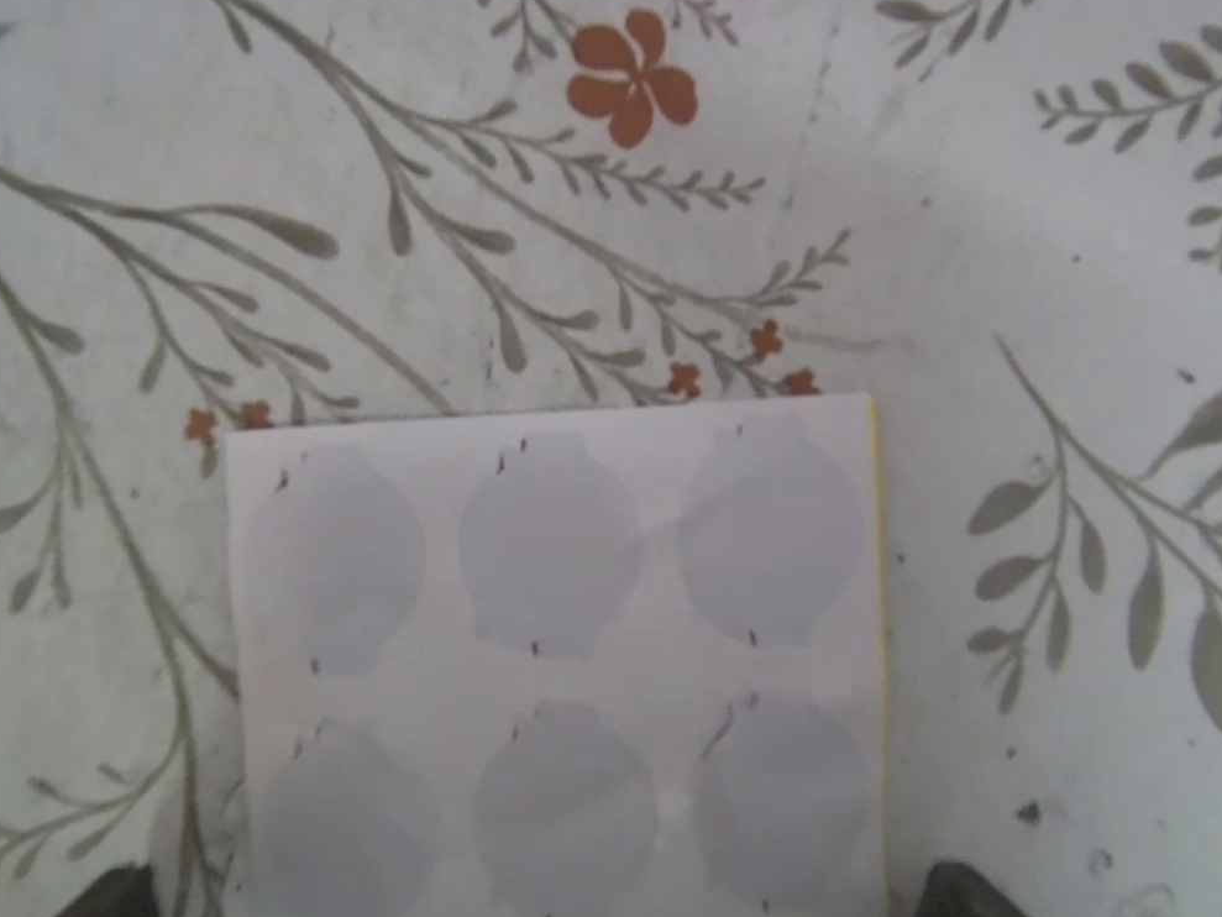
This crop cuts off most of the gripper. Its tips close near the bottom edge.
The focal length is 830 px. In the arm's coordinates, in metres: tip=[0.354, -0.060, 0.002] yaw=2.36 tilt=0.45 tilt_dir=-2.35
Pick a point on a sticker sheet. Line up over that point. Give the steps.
Sticker sheet: at (557, 681)
Where the gripper would land: (557, 905)
Gap right in the picture ≈ 0.001 m
Gap up in the picture ≈ 0.025 m
Picture right, in the arm's axes = (cos(yaw), sin(yaw)) = (cos(2.36), sin(2.36)) = (-0.710, 0.704)
Picture up, in the arm's axes = (-sin(yaw), cos(yaw)) = (-0.704, -0.710)
Move = gap right × picture right + gap up × picture up = 0.001 × (-0.710, 0.704) + 0.025 × (-0.704, -0.710) = (-0.018, -0.017) m
New position = tip + move = (0.354, -0.060) + (-0.018, -0.017) = (0.336, -0.077) m
Length of the move = √((-0.018)² + (-0.017)²) = 0.025 m
Lined up before moving (within 0.02 m)? 0.025 ≥ 0.02, so no
